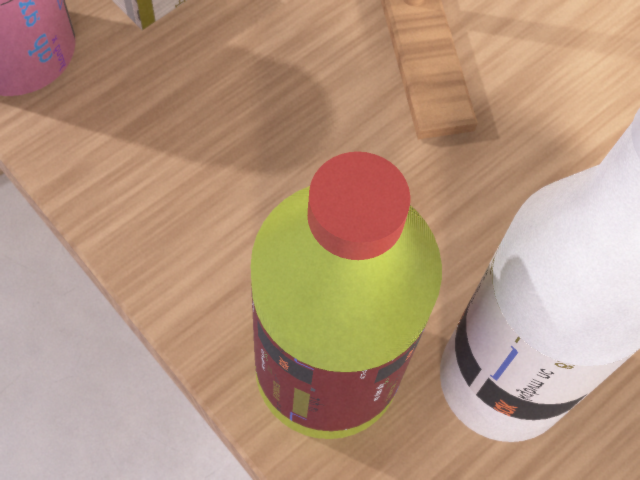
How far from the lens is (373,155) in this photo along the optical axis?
0.291 metres

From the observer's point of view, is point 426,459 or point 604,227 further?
point 426,459

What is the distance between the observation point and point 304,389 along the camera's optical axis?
0.364m

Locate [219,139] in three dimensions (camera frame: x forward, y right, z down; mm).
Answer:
(488, -51, -51)

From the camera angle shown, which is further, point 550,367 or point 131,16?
point 131,16

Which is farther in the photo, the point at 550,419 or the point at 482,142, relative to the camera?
the point at 482,142

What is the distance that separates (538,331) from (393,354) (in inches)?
1.94

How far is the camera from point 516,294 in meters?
0.315

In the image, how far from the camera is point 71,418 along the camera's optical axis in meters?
1.351

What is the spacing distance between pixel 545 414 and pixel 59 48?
0.945 ft

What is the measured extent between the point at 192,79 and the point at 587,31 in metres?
0.215

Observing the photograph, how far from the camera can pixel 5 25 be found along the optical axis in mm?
437

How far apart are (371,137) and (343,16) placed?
76 mm

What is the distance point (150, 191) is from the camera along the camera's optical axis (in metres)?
0.474

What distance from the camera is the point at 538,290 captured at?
0.305 metres

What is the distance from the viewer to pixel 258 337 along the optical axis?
363 mm

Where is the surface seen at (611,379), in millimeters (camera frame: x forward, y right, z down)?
(446, 134, 64)
